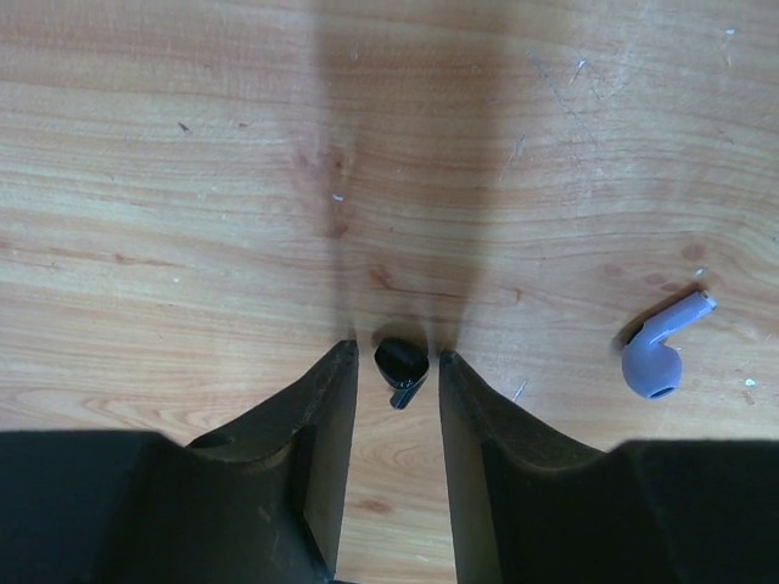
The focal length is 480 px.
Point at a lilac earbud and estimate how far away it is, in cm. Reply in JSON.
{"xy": [650, 364], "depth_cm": 12.8}
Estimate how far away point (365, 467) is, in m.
0.20
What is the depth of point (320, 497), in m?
0.08
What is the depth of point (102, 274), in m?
0.14
